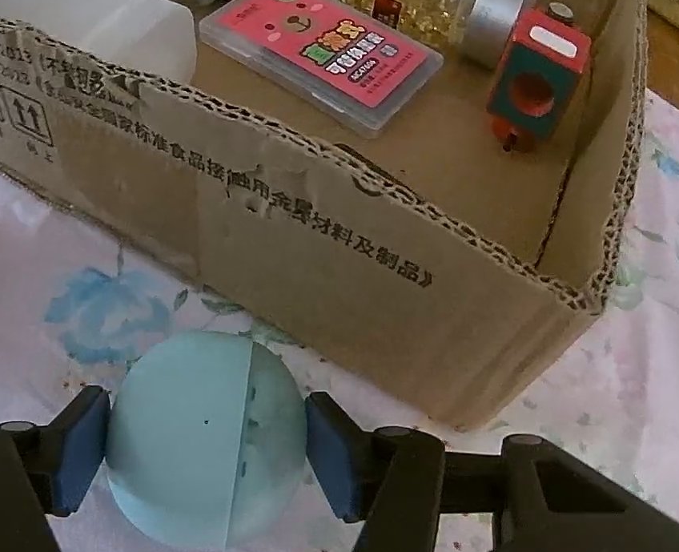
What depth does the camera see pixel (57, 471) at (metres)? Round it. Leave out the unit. 0.09
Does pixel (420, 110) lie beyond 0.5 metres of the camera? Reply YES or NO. NO
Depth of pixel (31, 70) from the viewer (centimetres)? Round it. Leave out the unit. 14
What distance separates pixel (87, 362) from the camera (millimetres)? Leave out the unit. 166
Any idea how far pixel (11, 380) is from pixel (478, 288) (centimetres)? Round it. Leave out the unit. 13
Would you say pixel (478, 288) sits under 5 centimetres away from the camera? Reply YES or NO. NO
